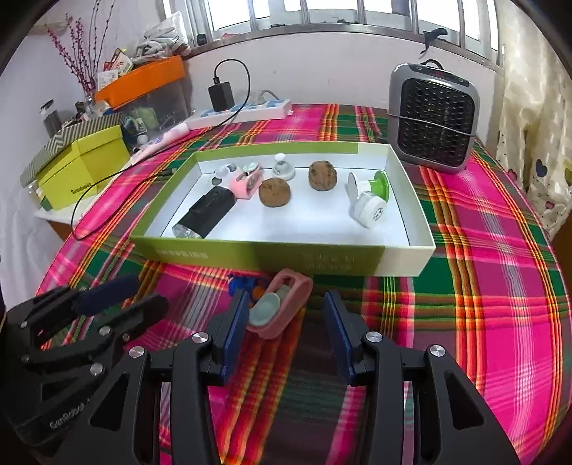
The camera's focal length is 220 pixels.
> Compare the spot at pixel (114, 272) with the spot at pixel (138, 330): which one is closer to the camera?
The spot at pixel (138, 330).
> Find the depth of the spot at pixel (423, 94). Measure in centimetres.
16.6 cm.
> Distance from camera to the spot at pixel (300, 201): does it exceed 40 cm? Return a boolean.
False
> How far is the spot at pixel (141, 350) from me, looking through this camera? Measure in centimetres.
6.3 cm.
